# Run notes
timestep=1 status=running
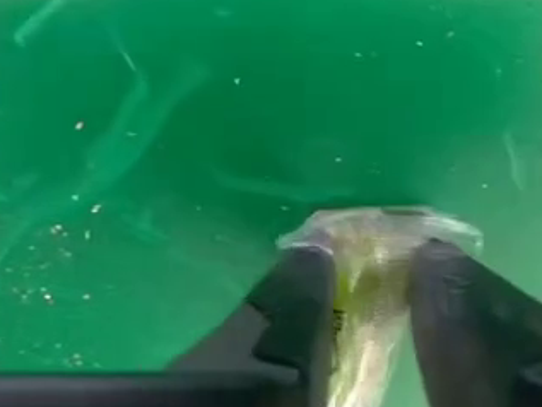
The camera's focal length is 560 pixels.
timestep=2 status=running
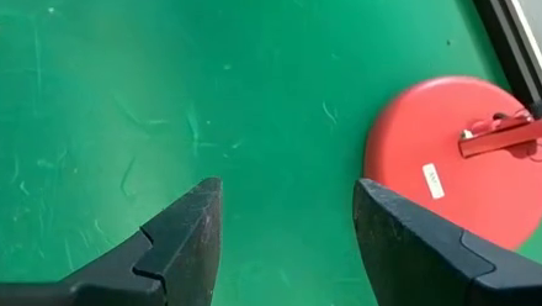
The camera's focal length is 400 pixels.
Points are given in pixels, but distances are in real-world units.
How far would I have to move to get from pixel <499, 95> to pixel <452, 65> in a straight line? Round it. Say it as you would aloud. five centimetres
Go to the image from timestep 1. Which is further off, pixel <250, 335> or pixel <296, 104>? pixel <296, 104>
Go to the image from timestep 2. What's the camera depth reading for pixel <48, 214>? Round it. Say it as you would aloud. thirty centimetres
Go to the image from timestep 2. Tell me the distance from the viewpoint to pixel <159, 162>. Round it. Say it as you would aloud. thirty-one centimetres
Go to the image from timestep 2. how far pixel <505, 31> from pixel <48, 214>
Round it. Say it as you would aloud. forty centimetres
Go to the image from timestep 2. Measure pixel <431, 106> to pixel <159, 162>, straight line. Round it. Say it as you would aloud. twenty-two centimetres
